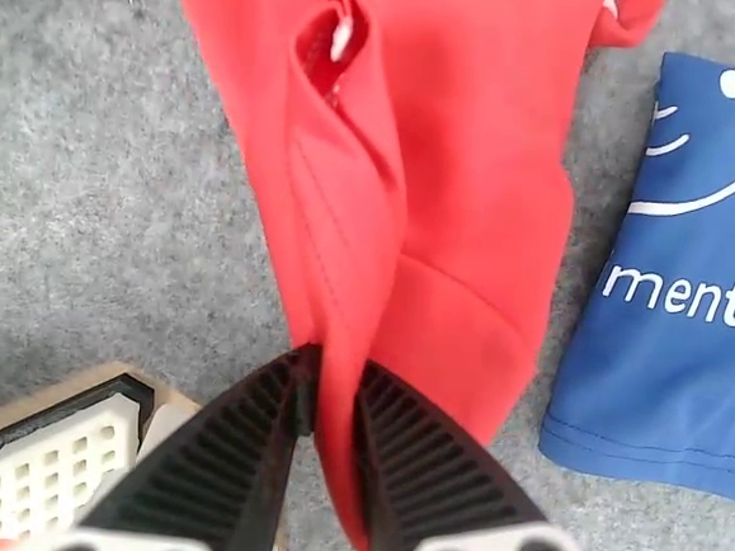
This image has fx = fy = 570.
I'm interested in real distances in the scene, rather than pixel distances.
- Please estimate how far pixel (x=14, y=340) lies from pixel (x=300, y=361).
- About 5.4 inches.
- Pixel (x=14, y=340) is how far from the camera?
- About 8.2 inches.
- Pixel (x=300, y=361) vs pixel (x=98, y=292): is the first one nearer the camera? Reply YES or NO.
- YES.
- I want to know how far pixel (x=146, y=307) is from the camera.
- About 8.3 inches.
